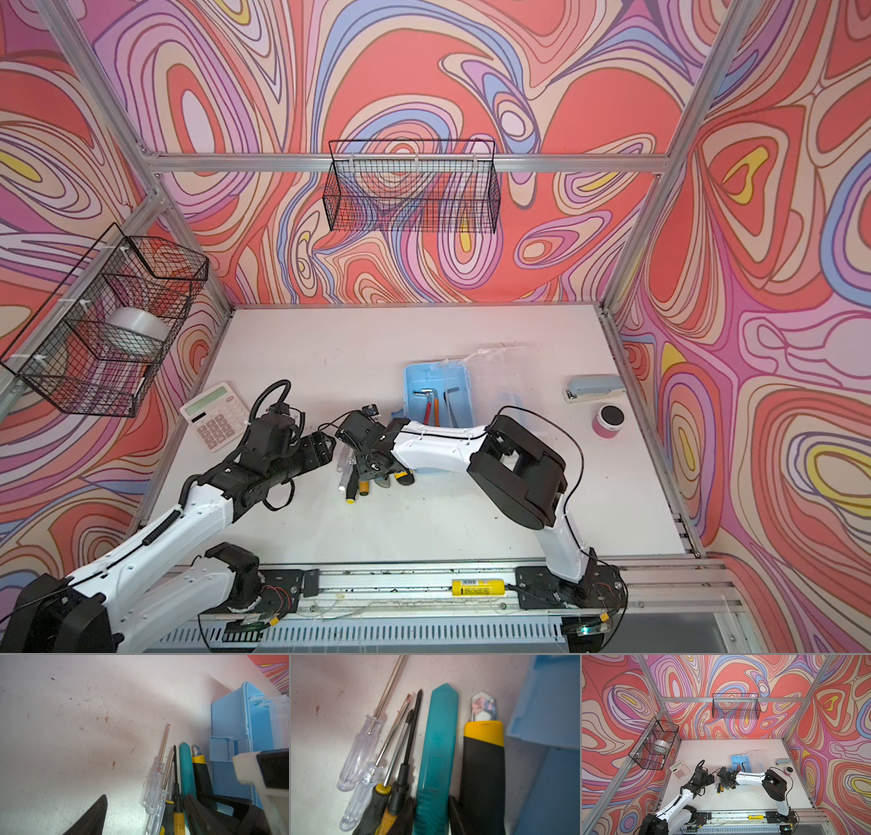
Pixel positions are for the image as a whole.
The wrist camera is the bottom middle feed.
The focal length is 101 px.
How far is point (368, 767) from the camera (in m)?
0.099
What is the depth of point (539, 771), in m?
0.086
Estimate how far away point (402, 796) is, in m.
0.094
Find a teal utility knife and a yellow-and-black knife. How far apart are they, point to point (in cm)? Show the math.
Teal utility knife: pixel (439, 733), depth ≈ 8.3 cm
Yellow-and-black knife: pixel (483, 764), depth ≈ 7.9 cm
Gap in the image plane ≈ 4.1 cm
Depth gap = 8.3 − 7.9 = 0.4 cm
Straight-line distance = √(gap in the image plane² + depth gap²) = √(4.1² + 0.4²) = 4.1 cm
